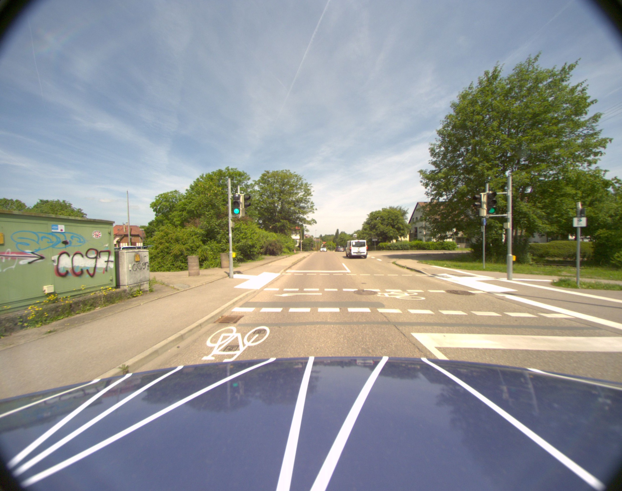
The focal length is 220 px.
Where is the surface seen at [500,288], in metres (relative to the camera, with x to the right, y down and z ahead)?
(6.72, 1.43, 7.79)

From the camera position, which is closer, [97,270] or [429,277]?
[97,270]

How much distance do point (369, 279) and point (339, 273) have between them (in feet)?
8.23

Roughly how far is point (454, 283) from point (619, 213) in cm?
1381

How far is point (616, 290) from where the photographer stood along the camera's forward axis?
23.3 feet

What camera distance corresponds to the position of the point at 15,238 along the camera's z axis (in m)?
3.98

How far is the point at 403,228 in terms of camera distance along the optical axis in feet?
152

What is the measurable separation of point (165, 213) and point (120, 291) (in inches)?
2387

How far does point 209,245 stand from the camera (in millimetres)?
16223

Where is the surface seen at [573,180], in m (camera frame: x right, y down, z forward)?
(18.66, -4.81, 15.61)

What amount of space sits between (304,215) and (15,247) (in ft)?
133

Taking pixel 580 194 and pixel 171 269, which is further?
pixel 580 194

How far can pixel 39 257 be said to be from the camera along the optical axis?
14.2 feet

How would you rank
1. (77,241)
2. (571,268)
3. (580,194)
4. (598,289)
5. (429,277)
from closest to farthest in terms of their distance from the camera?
(77,241) → (598,289) → (429,277) → (571,268) → (580,194)

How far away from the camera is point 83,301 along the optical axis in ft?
16.6

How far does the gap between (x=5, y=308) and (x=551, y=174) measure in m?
27.9

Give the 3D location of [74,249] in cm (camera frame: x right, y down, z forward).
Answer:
(-534, 3, 491)

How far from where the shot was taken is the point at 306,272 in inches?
508

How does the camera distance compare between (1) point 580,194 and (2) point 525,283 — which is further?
(1) point 580,194

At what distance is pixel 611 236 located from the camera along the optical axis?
13.7 metres

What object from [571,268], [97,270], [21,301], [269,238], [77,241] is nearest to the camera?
[21,301]

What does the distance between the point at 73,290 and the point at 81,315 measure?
574 millimetres

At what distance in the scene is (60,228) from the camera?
4.67m
